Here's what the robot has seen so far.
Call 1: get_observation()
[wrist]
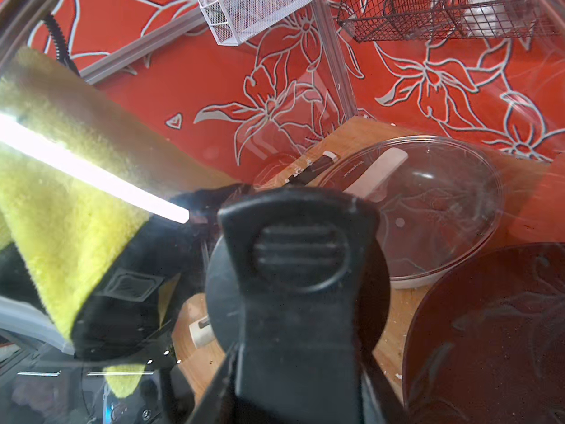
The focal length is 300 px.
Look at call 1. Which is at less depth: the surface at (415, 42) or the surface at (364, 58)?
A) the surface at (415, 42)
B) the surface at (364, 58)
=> A)
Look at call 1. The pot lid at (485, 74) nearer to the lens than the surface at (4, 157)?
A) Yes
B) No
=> B)
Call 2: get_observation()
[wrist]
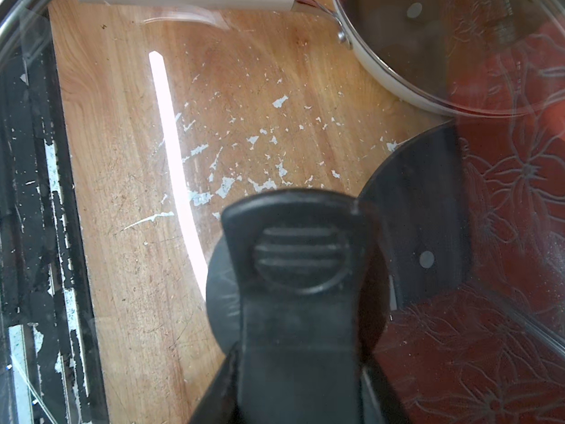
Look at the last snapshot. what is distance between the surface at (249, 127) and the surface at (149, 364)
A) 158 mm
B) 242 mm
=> B)
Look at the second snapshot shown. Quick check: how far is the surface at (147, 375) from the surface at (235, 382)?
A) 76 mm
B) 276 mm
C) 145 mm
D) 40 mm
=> B)
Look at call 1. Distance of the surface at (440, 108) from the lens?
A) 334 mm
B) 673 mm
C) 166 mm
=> B)
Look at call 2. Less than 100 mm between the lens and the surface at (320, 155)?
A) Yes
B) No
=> B)
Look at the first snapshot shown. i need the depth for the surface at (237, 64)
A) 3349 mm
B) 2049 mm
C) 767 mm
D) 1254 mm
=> C)
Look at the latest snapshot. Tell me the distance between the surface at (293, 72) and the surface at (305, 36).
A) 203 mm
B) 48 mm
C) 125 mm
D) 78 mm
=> B)
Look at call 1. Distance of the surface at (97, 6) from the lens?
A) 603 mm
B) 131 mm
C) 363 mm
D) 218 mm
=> A)
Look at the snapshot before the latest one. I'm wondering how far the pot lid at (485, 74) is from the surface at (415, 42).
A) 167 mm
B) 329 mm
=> A)
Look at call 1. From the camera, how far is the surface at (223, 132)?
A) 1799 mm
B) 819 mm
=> B)
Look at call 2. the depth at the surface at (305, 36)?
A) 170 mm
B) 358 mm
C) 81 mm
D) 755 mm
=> B)
